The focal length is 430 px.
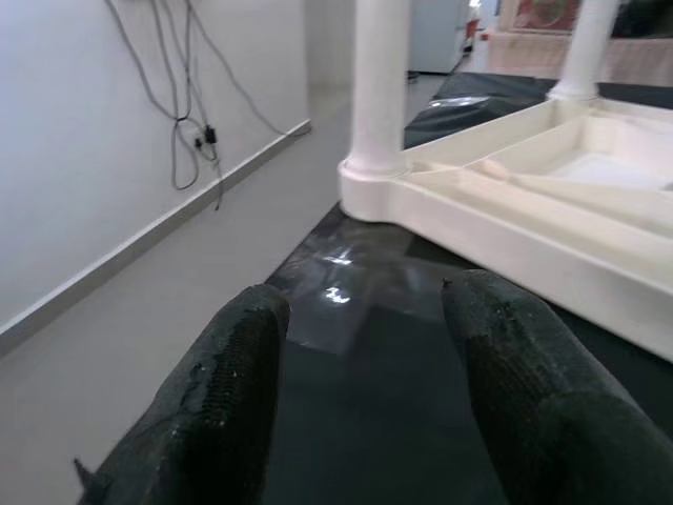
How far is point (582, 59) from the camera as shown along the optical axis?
1.715 ft

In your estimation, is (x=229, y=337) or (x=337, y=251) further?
(x=337, y=251)

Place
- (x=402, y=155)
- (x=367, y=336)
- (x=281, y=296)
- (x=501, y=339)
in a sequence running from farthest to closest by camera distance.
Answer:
(x=402, y=155)
(x=367, y=336)
(x=281, y=296)
(x=501, y=339)

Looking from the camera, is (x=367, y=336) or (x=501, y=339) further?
(x=367, y=336)

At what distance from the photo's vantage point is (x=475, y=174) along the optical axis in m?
0.33

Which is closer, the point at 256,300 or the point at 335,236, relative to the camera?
the point at 256,300

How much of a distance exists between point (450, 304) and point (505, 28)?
1530 millimetres

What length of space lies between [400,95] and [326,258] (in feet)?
0.44

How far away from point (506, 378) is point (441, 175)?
290 mm

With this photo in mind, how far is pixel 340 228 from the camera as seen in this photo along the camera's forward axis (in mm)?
355

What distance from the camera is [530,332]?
67 millimetres

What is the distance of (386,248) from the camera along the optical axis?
33.3 centimetres

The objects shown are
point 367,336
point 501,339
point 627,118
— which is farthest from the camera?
point 627,118

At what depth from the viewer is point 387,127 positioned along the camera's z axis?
1.068 ft

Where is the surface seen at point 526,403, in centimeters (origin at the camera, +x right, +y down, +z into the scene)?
(2.7, 2.2, 6.2)

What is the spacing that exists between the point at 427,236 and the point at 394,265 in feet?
0.12

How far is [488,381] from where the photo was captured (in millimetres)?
71

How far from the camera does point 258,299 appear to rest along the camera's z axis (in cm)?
8.8

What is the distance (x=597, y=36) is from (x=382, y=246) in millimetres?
412

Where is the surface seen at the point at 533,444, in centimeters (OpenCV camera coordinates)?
(2.8, 2.8, 6.1)

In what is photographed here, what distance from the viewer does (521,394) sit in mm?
63

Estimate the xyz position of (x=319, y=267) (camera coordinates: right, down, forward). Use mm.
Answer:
(-16, 12, 313)

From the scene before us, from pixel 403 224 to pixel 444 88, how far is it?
0.48 meters
